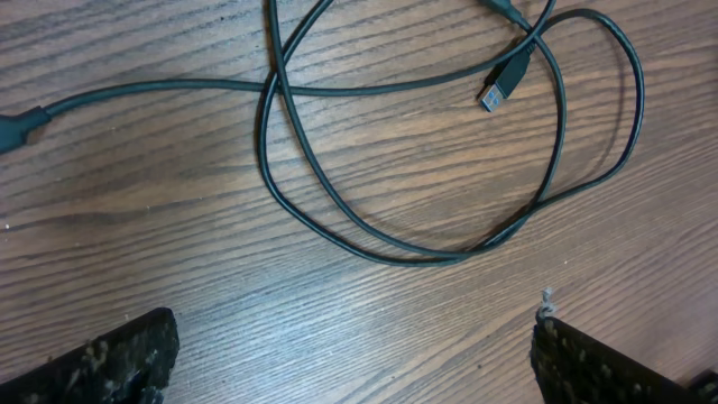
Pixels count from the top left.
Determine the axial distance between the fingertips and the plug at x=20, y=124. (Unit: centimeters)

About 7.8 centimeters along the axis.

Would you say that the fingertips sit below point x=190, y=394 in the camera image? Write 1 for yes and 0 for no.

0.

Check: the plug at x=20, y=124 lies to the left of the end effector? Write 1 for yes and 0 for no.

1

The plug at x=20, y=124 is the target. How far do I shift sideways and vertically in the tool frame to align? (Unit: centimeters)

It's 14.0 centimeters to the left and 3.6 centimeters up in the gripper's frame.

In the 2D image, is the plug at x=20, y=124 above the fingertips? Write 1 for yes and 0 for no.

1.

